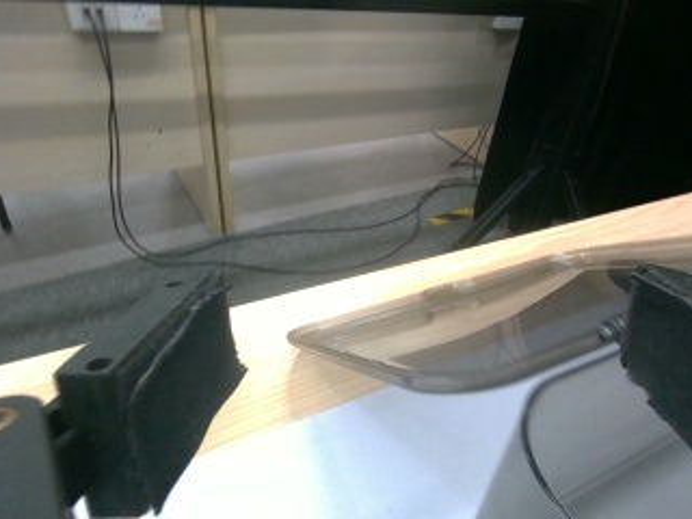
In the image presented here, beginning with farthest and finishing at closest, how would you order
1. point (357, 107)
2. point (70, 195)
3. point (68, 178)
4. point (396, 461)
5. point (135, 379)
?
1. point (70, 195)
2. point (357, 107)
3. point (68, 178)
4. point (396, 461)
5. point (135, 379)

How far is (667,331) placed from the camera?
0.08 metres

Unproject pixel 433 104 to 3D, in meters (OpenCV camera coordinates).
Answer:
(0.291, -0.510, 1.532)

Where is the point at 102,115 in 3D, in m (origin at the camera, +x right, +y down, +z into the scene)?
(-0.540, -0.321, 1.088)

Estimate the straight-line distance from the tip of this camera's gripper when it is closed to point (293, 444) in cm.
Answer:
11.5

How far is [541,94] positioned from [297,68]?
65.5 cm

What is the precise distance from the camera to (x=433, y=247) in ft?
5.00

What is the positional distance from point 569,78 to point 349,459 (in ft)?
4.24

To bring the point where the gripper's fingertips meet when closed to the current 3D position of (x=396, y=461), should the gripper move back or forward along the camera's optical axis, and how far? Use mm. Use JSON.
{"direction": "forward", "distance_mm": 79}

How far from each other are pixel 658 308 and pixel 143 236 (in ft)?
4.94

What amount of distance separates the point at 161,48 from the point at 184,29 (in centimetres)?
6.8

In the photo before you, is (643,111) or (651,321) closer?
(651,321)

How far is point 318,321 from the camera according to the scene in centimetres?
28.6

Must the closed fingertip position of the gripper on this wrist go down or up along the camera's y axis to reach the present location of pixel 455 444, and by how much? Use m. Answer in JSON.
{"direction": "down", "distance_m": 0.072}

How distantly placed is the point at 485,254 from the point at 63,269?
127.7 centimetres

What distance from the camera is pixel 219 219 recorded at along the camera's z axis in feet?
4.69

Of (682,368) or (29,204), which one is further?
(29,204)

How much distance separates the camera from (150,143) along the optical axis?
118.0cm

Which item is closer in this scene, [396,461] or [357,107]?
[396,461]

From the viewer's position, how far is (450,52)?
1438mm

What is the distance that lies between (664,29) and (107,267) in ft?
5.14

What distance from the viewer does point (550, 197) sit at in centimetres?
138.3

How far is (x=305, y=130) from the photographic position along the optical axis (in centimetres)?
138.1

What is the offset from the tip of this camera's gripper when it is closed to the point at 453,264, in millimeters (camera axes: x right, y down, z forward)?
(62, -4, 232)

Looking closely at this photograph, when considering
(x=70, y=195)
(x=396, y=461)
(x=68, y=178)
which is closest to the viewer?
(x=396, y=461)

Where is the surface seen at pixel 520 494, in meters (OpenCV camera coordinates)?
(0.070, 0.095, 0.183)

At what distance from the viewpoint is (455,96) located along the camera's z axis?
61.06 inches
